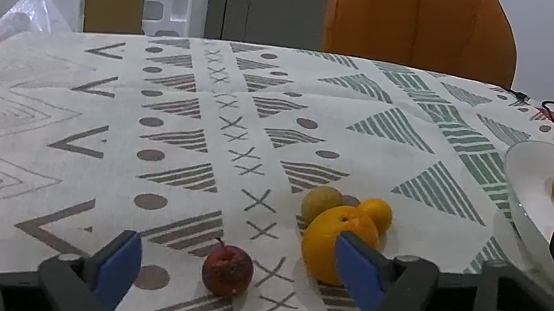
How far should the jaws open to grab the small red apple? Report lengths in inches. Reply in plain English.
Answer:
The breadth of the small red apple is about 1.0 in.
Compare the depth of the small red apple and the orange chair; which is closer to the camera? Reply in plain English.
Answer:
Of the small red apple and the orange chair, the lower depth value goes to the small red apple.
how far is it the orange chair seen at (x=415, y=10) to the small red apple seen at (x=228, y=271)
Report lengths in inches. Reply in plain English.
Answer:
The 3D distance between the orange chair and the small red apple comes to 29.0 in.
